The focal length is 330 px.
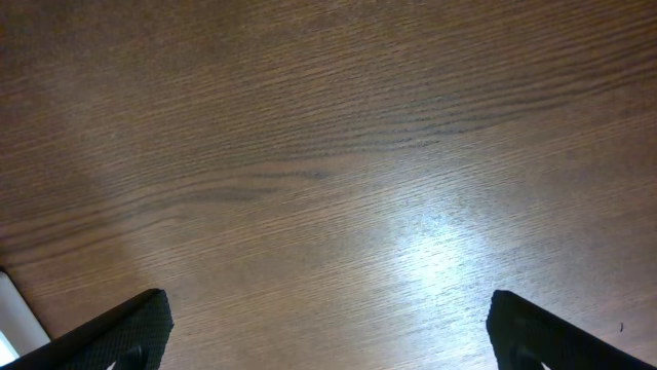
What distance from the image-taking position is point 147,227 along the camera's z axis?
22.2 cm

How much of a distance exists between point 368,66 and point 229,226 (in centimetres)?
13.8

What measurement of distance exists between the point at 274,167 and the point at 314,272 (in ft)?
0.28

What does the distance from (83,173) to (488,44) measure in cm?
26.5

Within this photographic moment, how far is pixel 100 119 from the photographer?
7.76 inches

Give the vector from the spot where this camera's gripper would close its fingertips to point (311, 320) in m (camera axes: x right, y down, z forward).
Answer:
(-0.011, 0.071, 0.164)

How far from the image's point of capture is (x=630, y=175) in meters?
0.25

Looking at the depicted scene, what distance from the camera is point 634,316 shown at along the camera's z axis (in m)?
0.29

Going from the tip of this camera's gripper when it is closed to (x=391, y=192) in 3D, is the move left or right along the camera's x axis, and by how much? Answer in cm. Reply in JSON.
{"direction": "right", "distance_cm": 4.6}

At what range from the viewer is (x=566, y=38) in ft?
0.69

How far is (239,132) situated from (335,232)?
0.311ft

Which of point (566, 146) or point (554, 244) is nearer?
point (566, 146)

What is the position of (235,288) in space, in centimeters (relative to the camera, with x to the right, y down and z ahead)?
(-6.6, 7.6, 24.3)

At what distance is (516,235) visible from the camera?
25.4 cm

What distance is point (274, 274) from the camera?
24.3 cm

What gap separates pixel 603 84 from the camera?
222mm

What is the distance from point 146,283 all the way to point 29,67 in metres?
0.15

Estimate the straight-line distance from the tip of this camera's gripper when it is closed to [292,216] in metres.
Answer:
0.14

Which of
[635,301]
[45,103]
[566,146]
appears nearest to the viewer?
[45,103]

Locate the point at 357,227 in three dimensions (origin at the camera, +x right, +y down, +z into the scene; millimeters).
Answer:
(23, 31, 237)

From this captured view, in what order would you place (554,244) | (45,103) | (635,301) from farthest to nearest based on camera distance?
(635,301), (554,244), (45,103)

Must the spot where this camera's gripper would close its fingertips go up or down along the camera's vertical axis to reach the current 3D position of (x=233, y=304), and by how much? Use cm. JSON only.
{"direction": "down", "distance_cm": 5.5}

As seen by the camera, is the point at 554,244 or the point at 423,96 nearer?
the point at 423,96

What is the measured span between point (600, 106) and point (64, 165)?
0.35 m

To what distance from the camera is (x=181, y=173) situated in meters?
0.21

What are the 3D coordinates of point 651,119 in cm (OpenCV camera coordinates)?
(23.1, -4.5, 23.4)

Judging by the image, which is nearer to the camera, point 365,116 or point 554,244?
point 365,116
